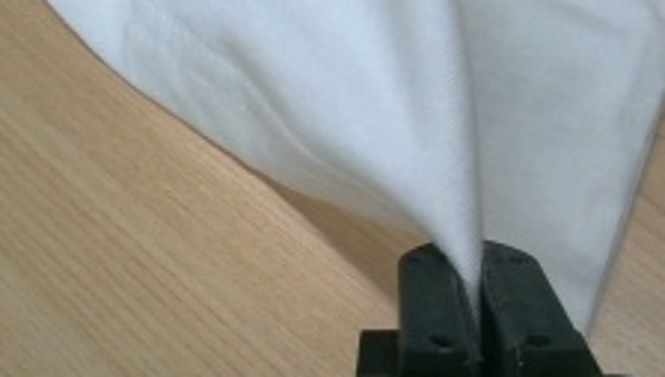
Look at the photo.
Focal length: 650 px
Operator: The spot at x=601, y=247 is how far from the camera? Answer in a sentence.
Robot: The spot at x=601, y=247 has a depth from the camera of 4.8 inches.
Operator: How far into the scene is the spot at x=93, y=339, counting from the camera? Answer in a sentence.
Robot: In this image, the depth of the spot at x=93, y=339 is roughly 5.4 inches.
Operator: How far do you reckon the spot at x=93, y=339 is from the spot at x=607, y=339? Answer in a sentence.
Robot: The Euclidean distance from the spot at x=93, y=339 to the spot at x=607, y=339 measures 4.1 inches.
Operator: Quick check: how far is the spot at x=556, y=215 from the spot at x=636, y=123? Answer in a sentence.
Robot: Measured in 3D, the distance from the spot at x=556, y=215 to the spot at x=636, y=123 is 1.1 inches.
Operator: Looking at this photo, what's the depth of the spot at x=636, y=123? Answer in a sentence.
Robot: The distance between the camera and the spot at x=636, y=123 comes out to 5.1 inches.
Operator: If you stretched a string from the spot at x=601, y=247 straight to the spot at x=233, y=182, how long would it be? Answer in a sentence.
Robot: The vector from the spot at x=601, y=247 to the spot at x=233, y=182 has a length of 3.1 inches.
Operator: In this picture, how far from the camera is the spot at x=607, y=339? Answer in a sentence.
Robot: The spot at x=607, y=339 has a depth from the camera of 4.5 inches.
